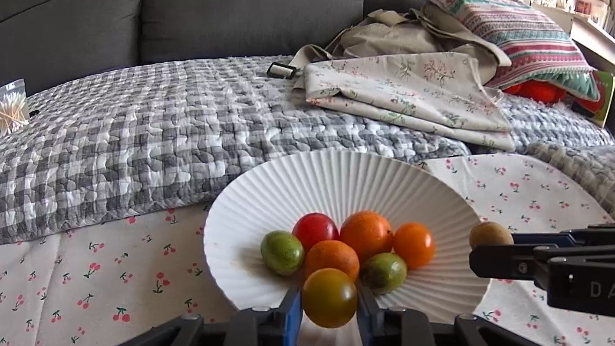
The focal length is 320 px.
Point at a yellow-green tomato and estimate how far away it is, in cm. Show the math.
Pixel: (329, 296)
Edge pixels: (329, 268), (329, 328)
Apparent size = 328 - 268 = 60 px
Actual size ~ 2.8 cm
Depth = focal length * actual size / apparent size = 320 * 2.8 / 60 = 14.9 cm
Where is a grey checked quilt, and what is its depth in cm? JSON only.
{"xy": [139, 135], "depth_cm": 29.1}
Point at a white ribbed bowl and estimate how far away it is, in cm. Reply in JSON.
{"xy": [343, 183], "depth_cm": 30.3}
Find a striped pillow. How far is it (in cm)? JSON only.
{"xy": [521, 30], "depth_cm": 50.4}
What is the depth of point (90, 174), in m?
0.26
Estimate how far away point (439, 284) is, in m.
0.21
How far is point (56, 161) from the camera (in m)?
0.25
